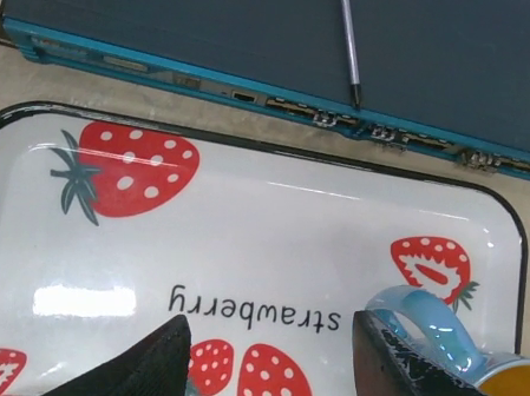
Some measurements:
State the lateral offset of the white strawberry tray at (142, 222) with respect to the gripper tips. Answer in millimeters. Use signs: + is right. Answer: -89
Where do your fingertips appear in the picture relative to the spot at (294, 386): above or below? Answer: above
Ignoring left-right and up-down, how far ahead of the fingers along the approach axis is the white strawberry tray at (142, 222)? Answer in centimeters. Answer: 13
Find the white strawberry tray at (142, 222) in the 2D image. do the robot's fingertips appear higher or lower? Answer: lower
